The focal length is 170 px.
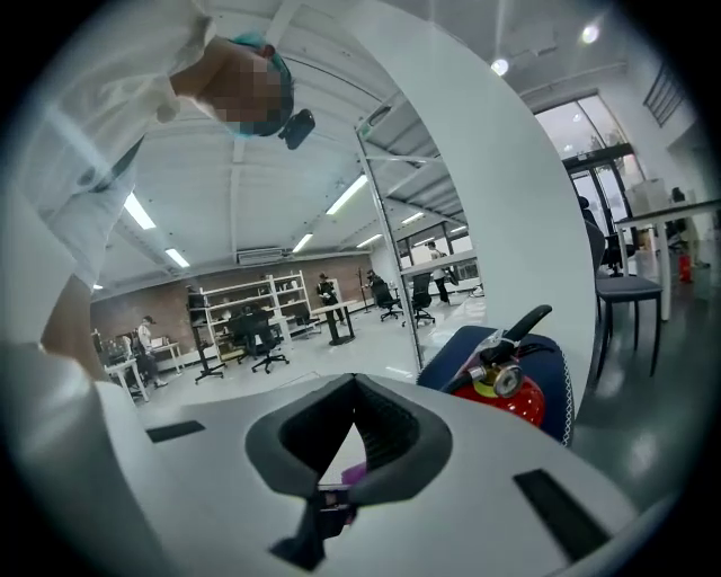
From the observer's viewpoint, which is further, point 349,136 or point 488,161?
point 349,136

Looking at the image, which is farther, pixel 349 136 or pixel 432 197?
pixel 349 136

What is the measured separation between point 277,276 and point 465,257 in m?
4.875

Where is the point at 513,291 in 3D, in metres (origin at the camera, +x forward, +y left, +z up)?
(0.287, -0.329, 0.000)

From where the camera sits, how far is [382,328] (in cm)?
364.9

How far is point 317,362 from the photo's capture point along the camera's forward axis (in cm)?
264.8

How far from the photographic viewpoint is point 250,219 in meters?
2.975

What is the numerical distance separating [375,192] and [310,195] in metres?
2.599

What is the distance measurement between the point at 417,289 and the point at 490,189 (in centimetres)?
316.8

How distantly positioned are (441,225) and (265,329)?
4.876 m

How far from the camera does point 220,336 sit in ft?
11.090

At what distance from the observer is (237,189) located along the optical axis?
6.574ft

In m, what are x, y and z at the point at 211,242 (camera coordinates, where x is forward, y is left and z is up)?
(3.156, 3.398, 1.124)

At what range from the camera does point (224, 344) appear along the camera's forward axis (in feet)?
11.254

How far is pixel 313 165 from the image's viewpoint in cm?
213.2

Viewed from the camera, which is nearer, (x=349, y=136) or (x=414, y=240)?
(x=349, y=136)

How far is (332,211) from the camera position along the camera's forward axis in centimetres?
304.3
